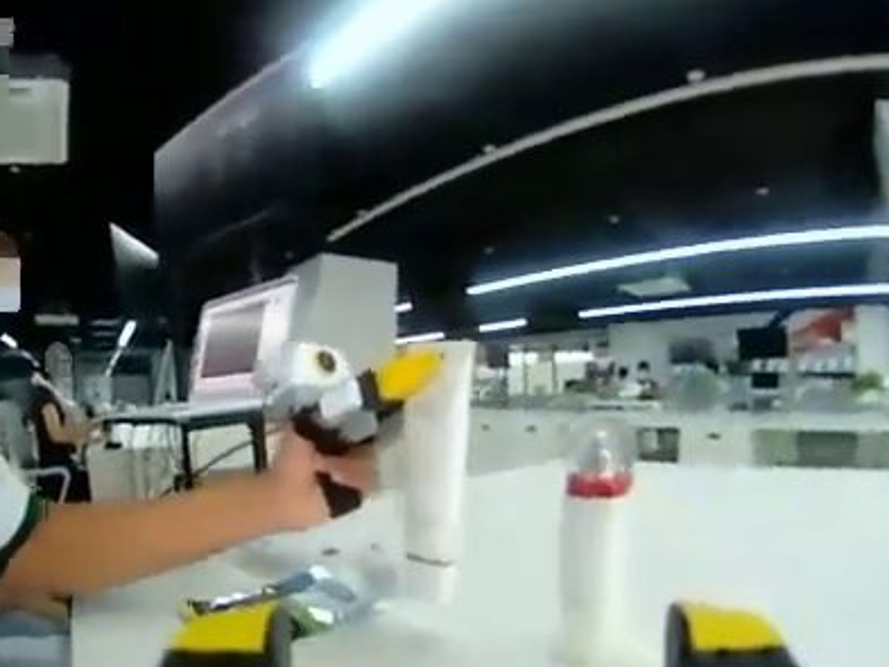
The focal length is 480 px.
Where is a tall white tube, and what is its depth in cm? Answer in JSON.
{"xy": [437, 414], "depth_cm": 30.9}
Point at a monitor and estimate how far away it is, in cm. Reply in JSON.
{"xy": [245, 324], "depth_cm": 91.1}
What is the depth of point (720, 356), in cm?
488.5
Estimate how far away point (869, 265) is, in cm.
358.6
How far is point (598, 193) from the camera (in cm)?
364.0
